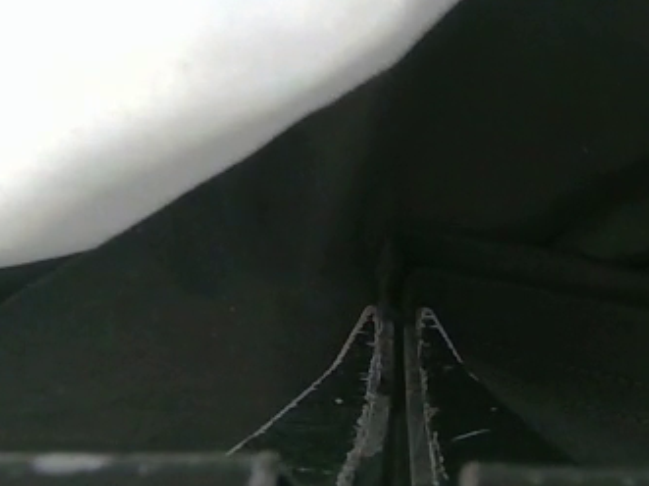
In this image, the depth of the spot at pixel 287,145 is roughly 15.3 cm.
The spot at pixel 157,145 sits 16.9 cm from the camera.
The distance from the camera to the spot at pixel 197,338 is 18.3 cm.
